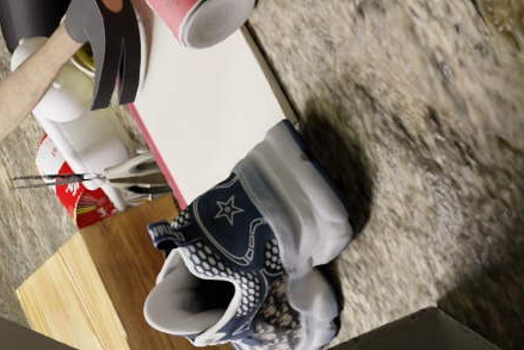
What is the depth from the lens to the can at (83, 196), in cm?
115.9
